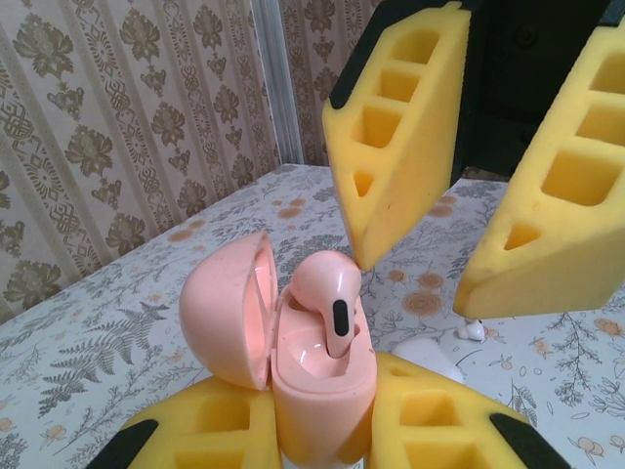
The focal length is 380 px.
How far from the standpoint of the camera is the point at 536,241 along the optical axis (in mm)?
67

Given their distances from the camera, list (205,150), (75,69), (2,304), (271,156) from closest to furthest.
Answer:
(2,304) → (75,69) → (205,150) → (271,156)

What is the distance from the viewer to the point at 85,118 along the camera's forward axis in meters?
0.526

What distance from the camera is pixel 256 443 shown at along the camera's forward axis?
0.188ft

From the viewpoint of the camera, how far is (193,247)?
0.577 m

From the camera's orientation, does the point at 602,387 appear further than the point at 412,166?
Yes

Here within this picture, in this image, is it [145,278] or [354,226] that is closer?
[354,226]

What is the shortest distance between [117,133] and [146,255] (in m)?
0.189

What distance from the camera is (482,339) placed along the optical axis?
34.3cm

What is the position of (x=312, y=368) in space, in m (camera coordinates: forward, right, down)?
(0.075, -0.001, 0.026)

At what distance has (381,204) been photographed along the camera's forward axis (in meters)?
0.083

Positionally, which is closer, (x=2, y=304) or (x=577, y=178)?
(x=577, y=178)

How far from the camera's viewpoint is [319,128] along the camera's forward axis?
0.844m

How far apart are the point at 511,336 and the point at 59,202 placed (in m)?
0.571

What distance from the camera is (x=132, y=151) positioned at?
23.28 inches

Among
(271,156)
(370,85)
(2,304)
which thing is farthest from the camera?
(271,156)

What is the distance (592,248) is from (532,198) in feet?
0.042

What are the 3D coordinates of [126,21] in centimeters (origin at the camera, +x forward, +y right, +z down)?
(55.2, -27.8, -31.3)

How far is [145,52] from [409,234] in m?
0.488

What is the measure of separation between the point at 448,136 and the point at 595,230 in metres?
0.053

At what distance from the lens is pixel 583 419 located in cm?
26.7

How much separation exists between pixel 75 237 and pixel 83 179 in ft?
0.277

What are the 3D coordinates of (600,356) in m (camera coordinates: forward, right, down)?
(0.310, 0.234, 0.100)
